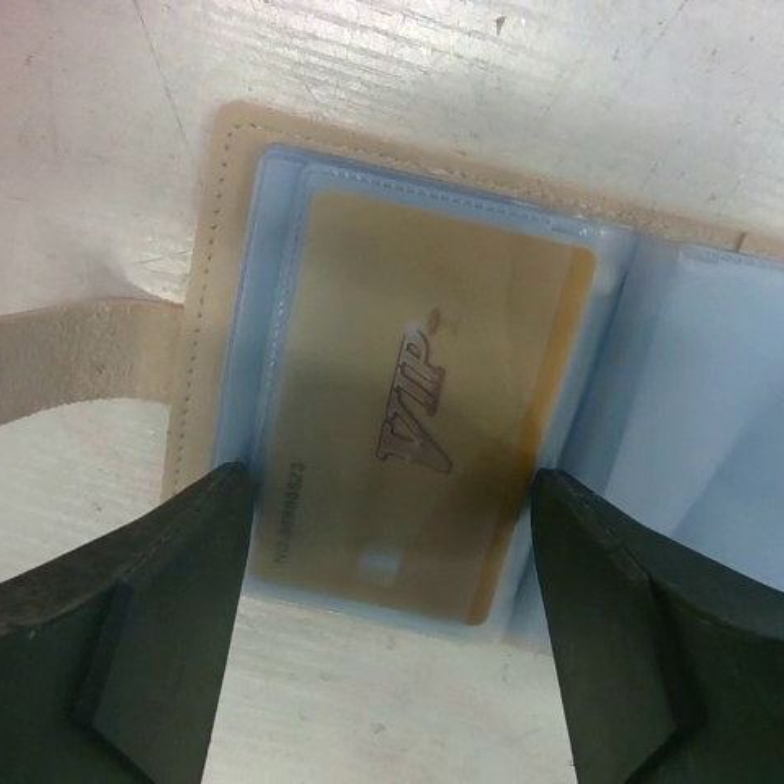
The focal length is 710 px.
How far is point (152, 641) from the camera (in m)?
0.087
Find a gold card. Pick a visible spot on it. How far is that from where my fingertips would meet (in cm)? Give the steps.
Where the fingertips would meet: at (388, 477), depth ≈ 14.9 cm
Gold card: at (440, 301), depth ≈ 13.4 cm
Forward = object depth − fingertip depth = 13.4 − 14.9 = -1.5 cm
Right of the fingertips ≈ 1.0 cm
Down from the fingertips ≈ -3.5 cm
Total distance = √(forward² + right² + down²) = √((-1.5)² + 1.0² + (-3.5)²) = 3.9 cm
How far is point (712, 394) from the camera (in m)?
0.144
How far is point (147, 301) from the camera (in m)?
0.144
